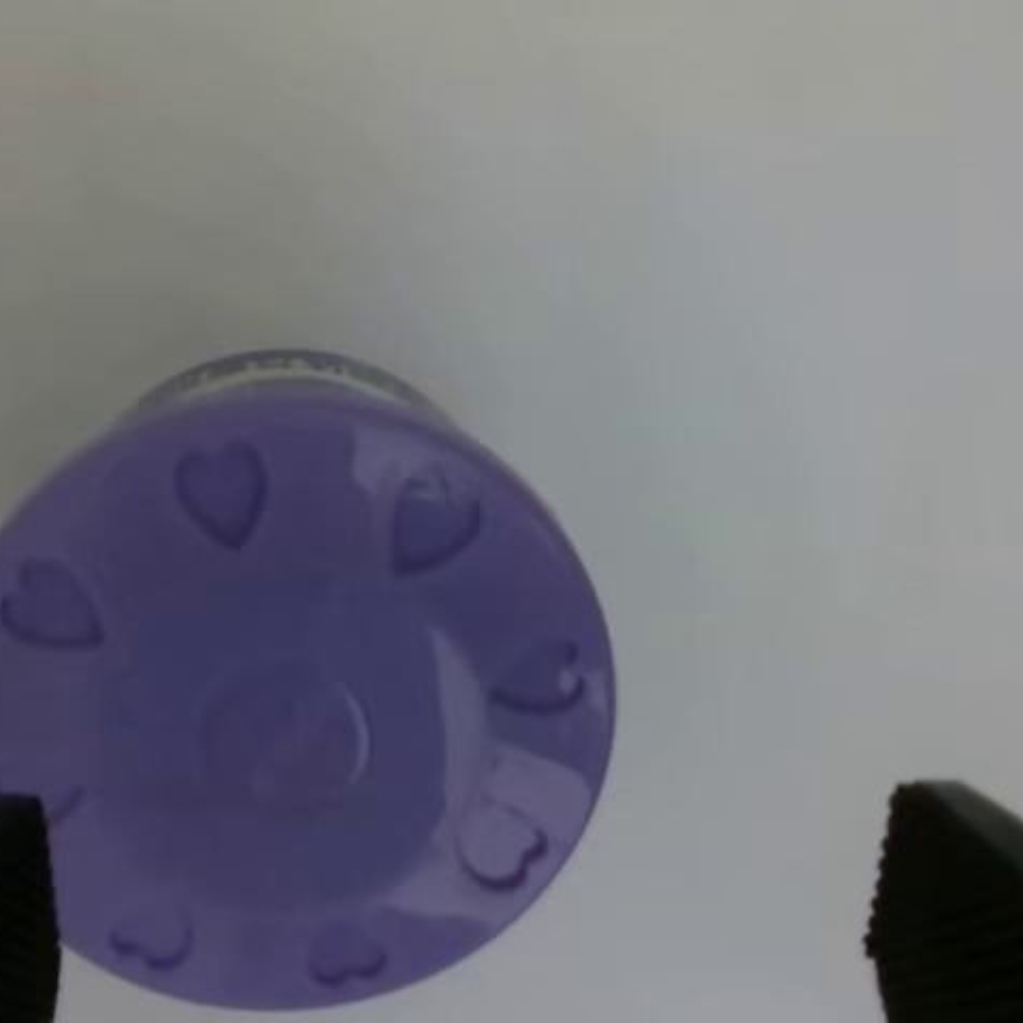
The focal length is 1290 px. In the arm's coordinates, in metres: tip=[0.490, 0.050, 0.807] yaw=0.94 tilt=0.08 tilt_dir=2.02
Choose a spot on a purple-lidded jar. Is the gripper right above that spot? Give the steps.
Purple-lidded jar: at (280, 715)
Going straight down, the gripper lands at: (447, 763)
Offset right in the picture ≈ -0.017 m
Offset up in the picture ≈ 0.006 m
Picture right, in the arm's axes = (cos(yaw), sin(yaw)) = (cos(0.94), sin(0.94)) = (0.590, 0.808)
Picture up, in the arm's axes = (-sin(yaw), cos(yaw)) = (-0.808, 0.590)
Move = offset right × picture right + offset up × picture up = -0.017 × (0.590, 0.808) + 0.006 × (-0.808, 0.590) = (-0.015, -0.010) m
Goal = tip + move = (0.490, 0.050) + (-0.015, -0.010) = (0.475, 0.040) m
Distance to move = √((-0.015)² + (-0.010)²) = 0.018 m
Lined up (within 0.02 m)? 0.018 < 0.02, so yes
